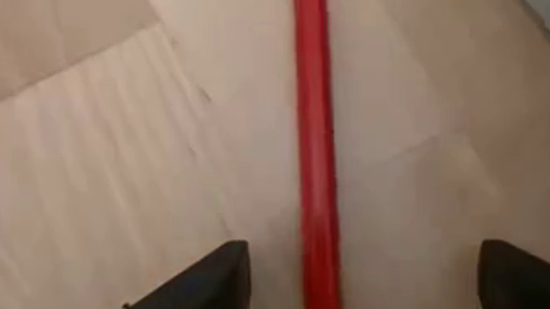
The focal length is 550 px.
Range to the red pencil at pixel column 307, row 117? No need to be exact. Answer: approximately 114 mm
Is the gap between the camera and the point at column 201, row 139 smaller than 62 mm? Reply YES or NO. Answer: NO
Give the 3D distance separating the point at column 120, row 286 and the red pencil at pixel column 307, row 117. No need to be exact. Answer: approximately 51 mm
